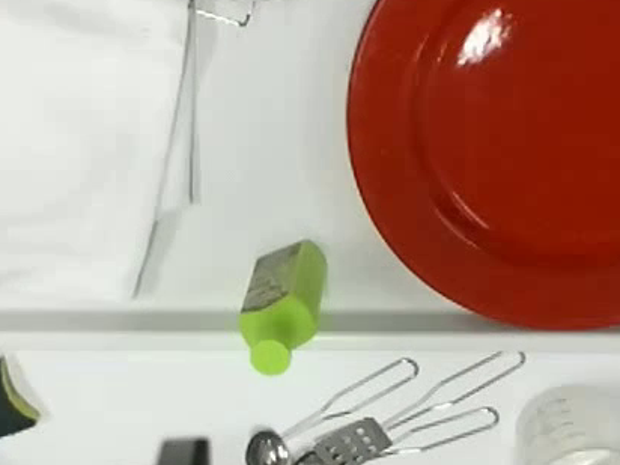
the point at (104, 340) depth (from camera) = 26.8 inches
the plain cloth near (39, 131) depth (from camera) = 24.2 inches
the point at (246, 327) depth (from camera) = 23.4 inches
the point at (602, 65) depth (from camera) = 23.7 inches
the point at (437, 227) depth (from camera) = 25.1 inches
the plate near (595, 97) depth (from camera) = 24.0 inches
